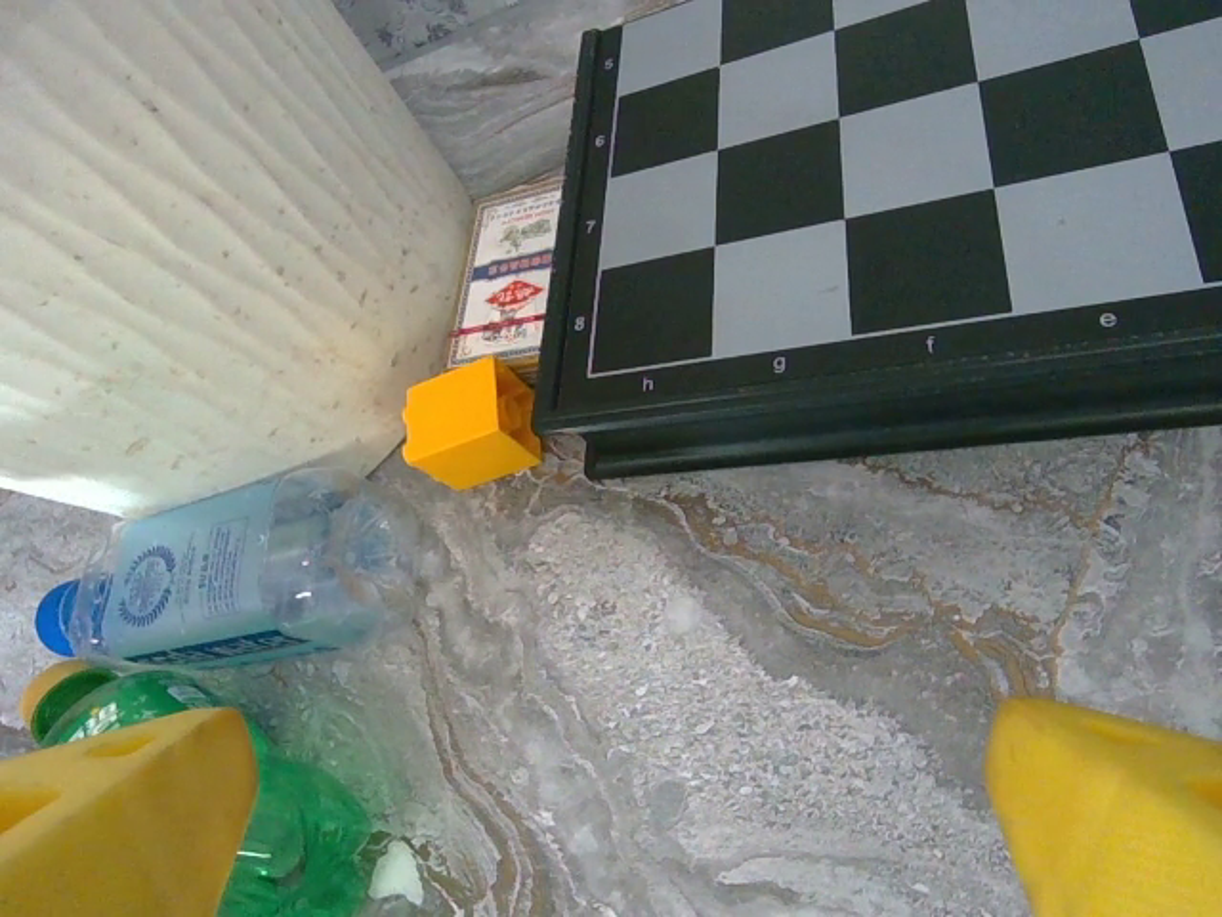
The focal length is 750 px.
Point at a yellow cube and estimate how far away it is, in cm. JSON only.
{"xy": [472, 438], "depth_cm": 25.8}
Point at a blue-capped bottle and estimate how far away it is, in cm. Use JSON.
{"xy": [273, 568], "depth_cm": 23.7}
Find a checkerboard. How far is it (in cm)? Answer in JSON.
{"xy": [821, 190], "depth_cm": 22.5}
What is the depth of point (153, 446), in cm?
24.6
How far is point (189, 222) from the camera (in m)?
0.209
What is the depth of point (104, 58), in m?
0.180
